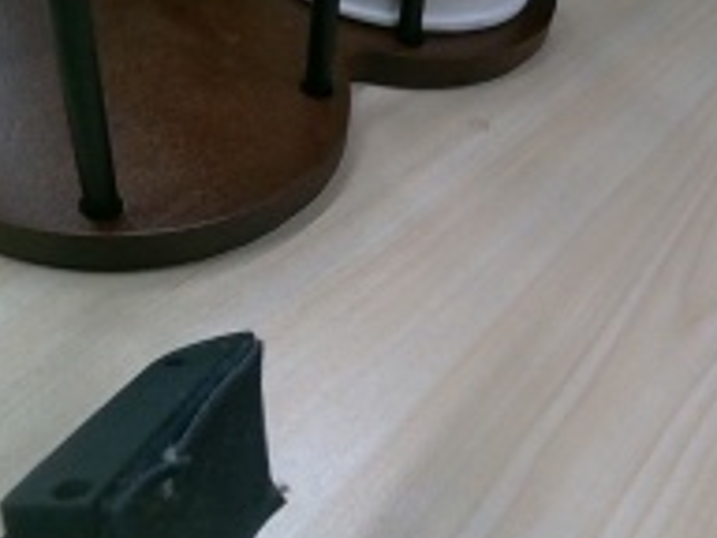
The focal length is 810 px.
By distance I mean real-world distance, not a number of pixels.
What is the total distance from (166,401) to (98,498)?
0.65 inches

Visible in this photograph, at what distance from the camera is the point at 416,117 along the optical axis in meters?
0.23

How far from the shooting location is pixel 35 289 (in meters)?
0.18

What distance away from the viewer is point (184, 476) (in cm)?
7.8

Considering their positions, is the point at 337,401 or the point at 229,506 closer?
the point at 229,506

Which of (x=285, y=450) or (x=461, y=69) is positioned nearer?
(x=285, y=450)

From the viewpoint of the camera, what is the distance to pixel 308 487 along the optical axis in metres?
0.15

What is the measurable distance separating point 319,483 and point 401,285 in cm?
5.4

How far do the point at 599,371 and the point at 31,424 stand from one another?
0.12 m

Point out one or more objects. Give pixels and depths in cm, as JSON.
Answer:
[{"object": "holder", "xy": [184, 84], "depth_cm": 21.0}]

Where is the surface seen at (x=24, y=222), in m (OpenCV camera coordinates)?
(-0.066, -0.009, 0.176)

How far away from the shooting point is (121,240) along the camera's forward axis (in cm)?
17.7

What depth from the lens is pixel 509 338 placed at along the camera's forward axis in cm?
18.3

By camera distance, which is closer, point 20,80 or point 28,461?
point 28,461

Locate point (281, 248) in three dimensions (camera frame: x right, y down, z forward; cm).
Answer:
(-1.7, -0.4, 19.3)

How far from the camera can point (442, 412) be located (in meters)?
0.17

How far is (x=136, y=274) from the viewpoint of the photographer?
18.4 cm

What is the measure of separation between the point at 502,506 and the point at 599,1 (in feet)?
0.67
